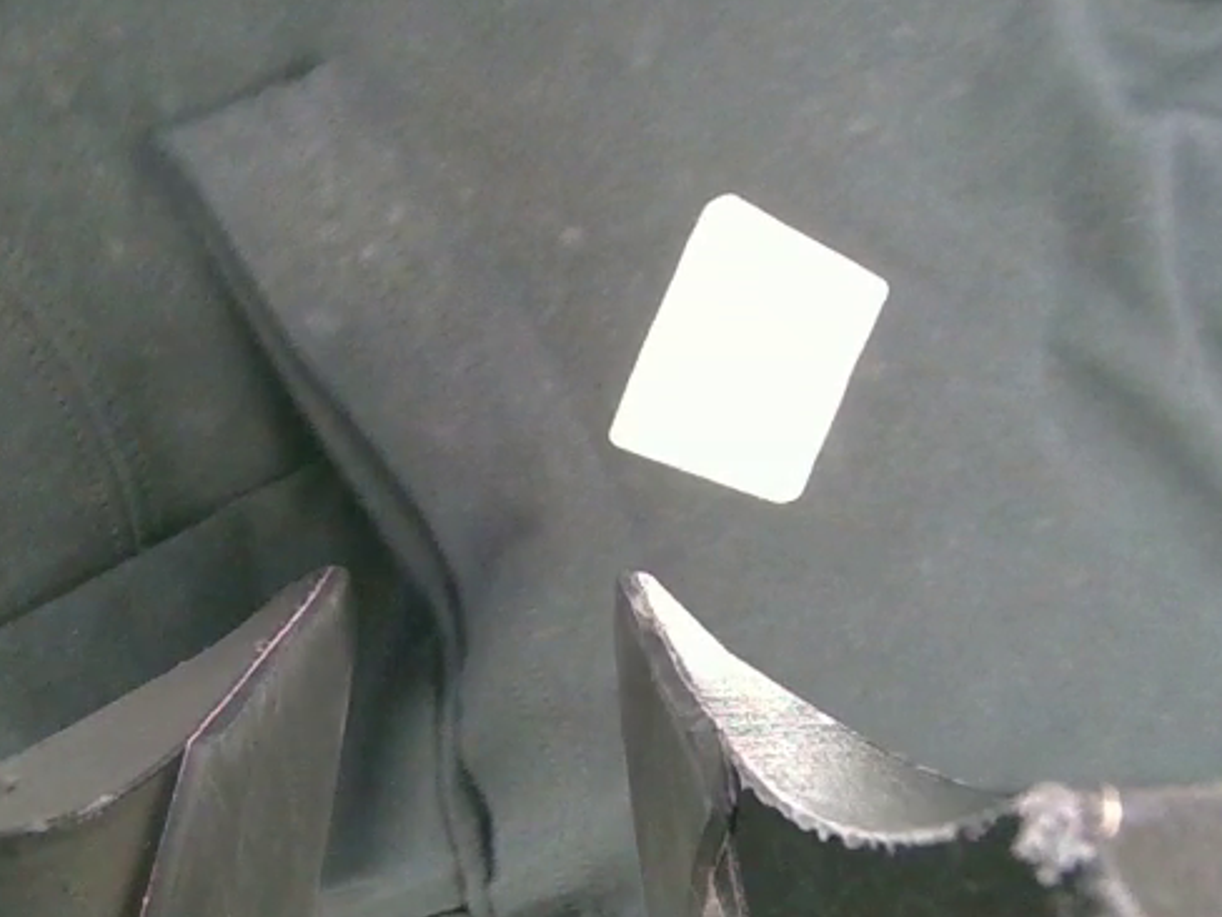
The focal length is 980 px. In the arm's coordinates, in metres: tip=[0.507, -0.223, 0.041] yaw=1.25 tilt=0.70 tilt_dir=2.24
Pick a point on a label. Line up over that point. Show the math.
Label: at (765, 319)
Spot straight below the gripper: (435, 544)
Error right in the image ≈ 0.070 m
Error up in the image ≈ 0.034 m
Image right, in the arm's axes = (cos(yaw), sin(yaw)) = (cos(1.25), sin(1.25)) = (0.315, 0.949)
Image up, in the arm's axes = (-sin(yaw), cos(yaw)) = (-0.949, 0.315)
Move = error right × image right + error up × image up = 0.070 × (0.315, 0.949) + 0.034 × (-0.949, 0.315) = (-0.010, 0.077) m
Goal = tip + move = (0.507, -0.223) + (-0.010, 0.077) = (0.497, -0.146) m
Length of the move = √((-0.010)² + 0.077²) = 0.078 m
Lined up already (within 0.02 m)? 0.078 ≥ 0.02, so no
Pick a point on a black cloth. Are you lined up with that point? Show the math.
Black cloth: at (1005, 56)
Spot straight below the gripper: (435, 544)
Error right in the image ≈ 0.127 m
Error up in the image ≈ 0.085 m
Image right, in the arm's axes = (cos(yaw), sin(yaw)) = (cos(1.25), sin(1.25)) = (0.315, 0.949)
Image up, in the arm's axes = (-sin(yaw), cos(yaw)) = (-0.949, 0.315)
Move = error right × image right + error up × image up = 0.127 × (0.315, 0.949) + 0.085 × (-0.949, 0.315) = (-0.041, 0.147) m
Goal = tip + move = (0.507, -0.223) + (-0.041, 0.147) = (0.466, -0.076) m
Length of the move = √((-0.041)² + 0.147²) = 0.153 m
Lined up (within 0.02 m)? 0.153 ≥ 0.02, so no
